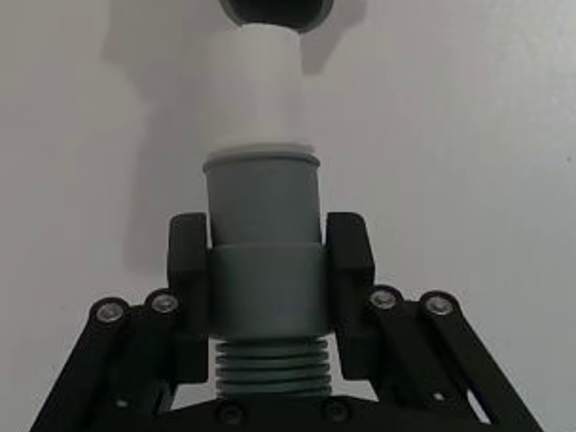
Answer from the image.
Depth reading at the short hose near (262, 268) (centimetres)?
Answer: ~14.7 cm
From the white spigot near (256, 99), how far is the short hose near (262, 268) (centimetres)?
Answer: ~3.5 cm
Camera-to-surface at (552, 25) range (centimetres)?
Answer: ~24.0 cm
Assess if the surface at (110, 16) is at a larger distance from the camera than the white spigot near (256, 99). (yes/no)
Answer: Yes
What is the depth value of the surface at (108, 192) (centimetres)?
Answer: ~23.5 cm
what is distance of the surface at (162, 355) to the camera
Answer in centimetres.
Answer: ~13.4 cm
